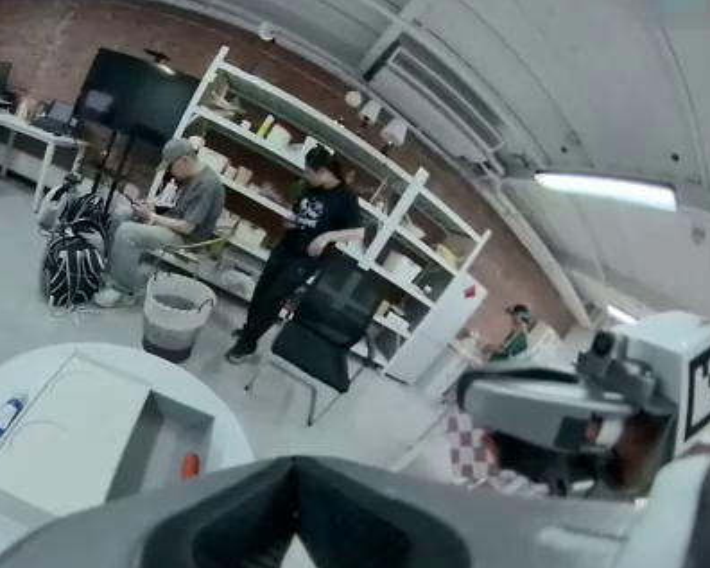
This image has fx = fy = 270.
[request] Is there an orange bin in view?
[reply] no
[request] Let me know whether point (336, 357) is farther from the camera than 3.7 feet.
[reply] yes
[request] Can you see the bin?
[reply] yes
